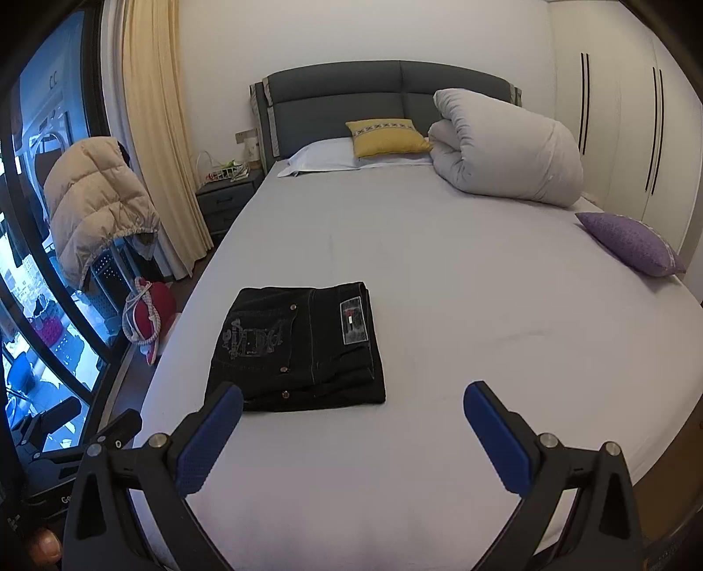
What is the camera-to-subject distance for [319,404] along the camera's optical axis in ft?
1.11

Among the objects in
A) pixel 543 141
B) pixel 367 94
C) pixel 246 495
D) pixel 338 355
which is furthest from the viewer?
pixel 367 94

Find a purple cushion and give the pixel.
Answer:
(628, 242)

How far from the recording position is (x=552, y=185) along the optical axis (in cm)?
74.5

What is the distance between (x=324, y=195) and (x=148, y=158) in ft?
3.88

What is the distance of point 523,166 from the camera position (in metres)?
0.72

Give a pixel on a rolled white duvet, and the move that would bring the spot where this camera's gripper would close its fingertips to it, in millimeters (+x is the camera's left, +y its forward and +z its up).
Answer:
(501, 149), offset (-504, 577, 564)

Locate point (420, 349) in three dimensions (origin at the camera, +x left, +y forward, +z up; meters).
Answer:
(-0.104, 0.406, -0.069)

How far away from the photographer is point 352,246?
65.8 centimetres

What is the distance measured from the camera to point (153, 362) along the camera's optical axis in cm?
103.6

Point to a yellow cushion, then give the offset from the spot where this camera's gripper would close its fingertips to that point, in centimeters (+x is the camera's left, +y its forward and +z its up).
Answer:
(387, 136), offset (-17.7, 108.2, 91.8)

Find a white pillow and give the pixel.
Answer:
[325,158]

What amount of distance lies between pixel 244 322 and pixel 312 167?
3.754ft

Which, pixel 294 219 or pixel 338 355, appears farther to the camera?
pixel 294 219

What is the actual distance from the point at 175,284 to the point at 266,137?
3.894 ft

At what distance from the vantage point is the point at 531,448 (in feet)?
0.21

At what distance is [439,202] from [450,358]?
645mm

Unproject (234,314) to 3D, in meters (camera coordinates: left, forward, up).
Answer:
(0.210, 0.446, -0.017)

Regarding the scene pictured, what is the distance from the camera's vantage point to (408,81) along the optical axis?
1326 millimetres

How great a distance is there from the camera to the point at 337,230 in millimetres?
735
